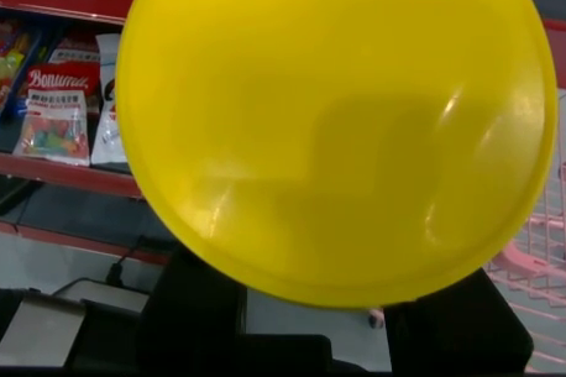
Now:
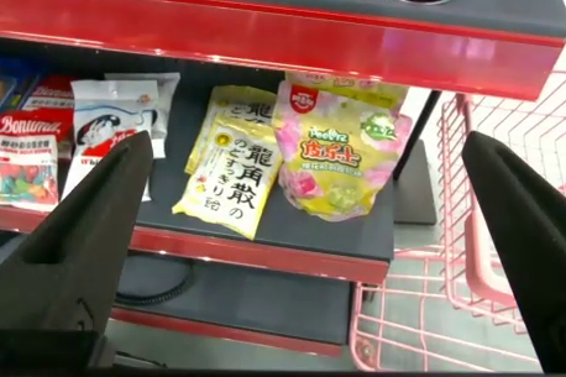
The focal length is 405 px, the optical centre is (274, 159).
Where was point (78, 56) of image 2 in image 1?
hidden
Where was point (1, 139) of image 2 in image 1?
[31, 93]
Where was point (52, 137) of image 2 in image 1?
[80, 93]
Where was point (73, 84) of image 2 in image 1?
[98, 38]
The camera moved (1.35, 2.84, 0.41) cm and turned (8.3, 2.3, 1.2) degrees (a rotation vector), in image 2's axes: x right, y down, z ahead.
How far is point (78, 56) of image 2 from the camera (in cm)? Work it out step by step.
Match in image 1: hidden, so can't triangulate
Estimated depth ≈ 76.6 cm
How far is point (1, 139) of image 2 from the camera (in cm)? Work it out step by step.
Match in image 1: (31, 93)
Lens distortion: small
Without the rotation = (31, 93) rotated by (-8.3, -2.3, -1.2) degrees = (11, 157)
Parallax in y = 157 − 139 = 18 px
Pixels from centre = 157 − 159 = -2 px
Depth = (focal length × move down − pixels from centre × move ahead) / parallax = (405 × 2.84 − (-2) × 0.41) / 18 = (1150.2 − (-0.82)) / 18 = 1151.02 / 18 = 63.9 cm
